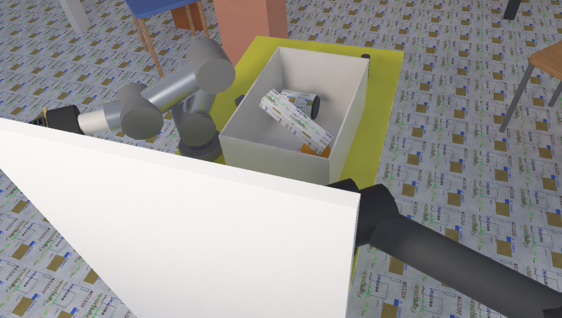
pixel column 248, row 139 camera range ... 105.0cm
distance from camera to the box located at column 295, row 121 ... 93.7cm
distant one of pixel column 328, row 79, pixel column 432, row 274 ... pixel column 328, row 79
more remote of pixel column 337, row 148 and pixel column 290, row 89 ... pixel column 290, row 89
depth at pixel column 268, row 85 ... 110.5cm
